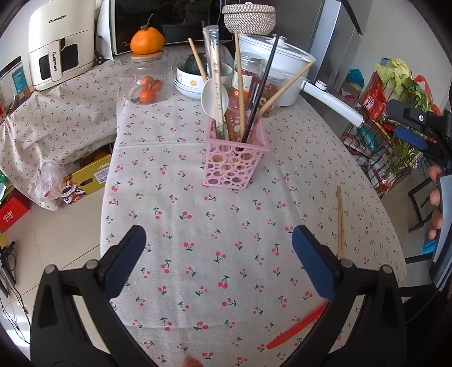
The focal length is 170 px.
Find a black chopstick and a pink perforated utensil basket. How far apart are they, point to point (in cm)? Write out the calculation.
Black chopstick: at (275, 45), depth ≈ 17.1 cm
Pink perforated utensil basket: at (231, 162), depth ≈ 22.6 cm
Offset in the image plane ≈ 16.5 cm
Depth offset = 22.6 - 17.1 = 5.5 cm
Straight-line distance = √(offset in the image plane² + depth offset²) = √(16.5² + 5.5²) = 17.4 cm
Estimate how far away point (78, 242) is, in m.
0.425
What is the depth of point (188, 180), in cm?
27.5
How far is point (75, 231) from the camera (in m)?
0.443
